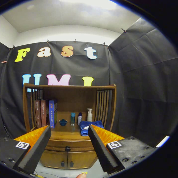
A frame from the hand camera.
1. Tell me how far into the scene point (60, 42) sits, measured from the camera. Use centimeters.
118.2 cm
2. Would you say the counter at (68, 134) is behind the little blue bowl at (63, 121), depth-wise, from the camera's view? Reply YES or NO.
NO
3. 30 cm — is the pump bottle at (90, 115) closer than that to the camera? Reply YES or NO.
NO
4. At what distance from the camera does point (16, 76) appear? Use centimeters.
86.4 cm
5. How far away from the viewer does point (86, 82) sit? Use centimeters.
113.0 cm
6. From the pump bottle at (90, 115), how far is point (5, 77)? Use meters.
1.467 m
